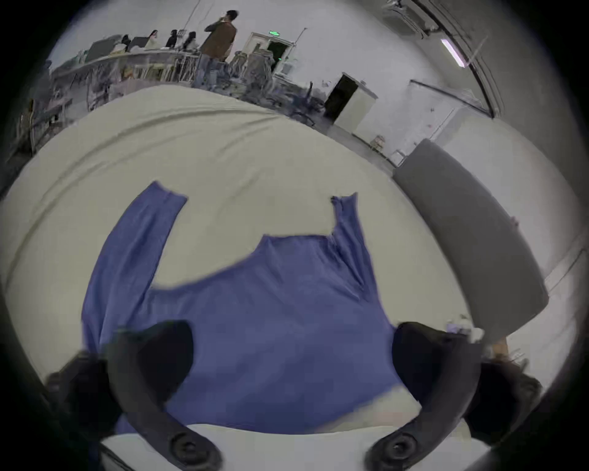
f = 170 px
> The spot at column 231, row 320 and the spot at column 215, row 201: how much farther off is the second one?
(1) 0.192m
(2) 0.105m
(2) 0.105m
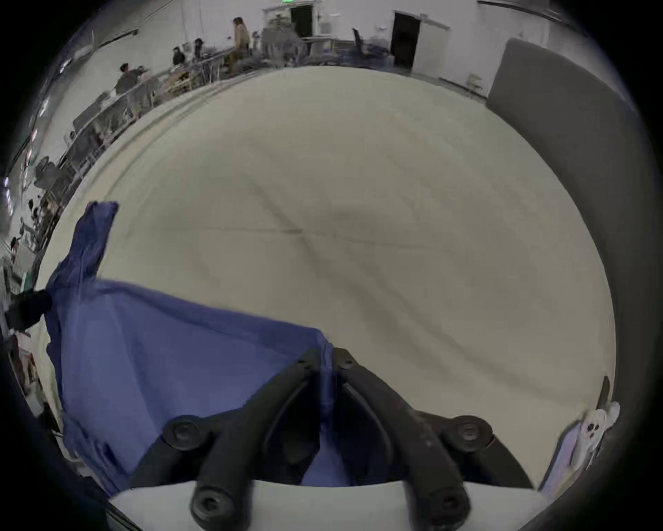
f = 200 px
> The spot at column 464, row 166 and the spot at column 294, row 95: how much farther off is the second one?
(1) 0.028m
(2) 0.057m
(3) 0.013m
(2) 0.057m
